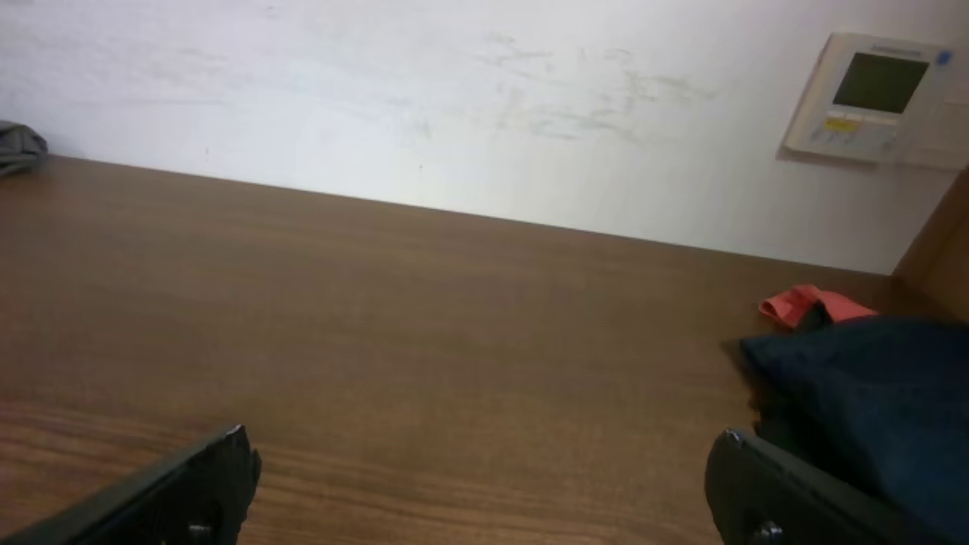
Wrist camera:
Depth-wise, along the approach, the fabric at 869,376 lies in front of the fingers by 22.5cm.
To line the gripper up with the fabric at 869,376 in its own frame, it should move 28.6cm to the right and 14.8cm down.
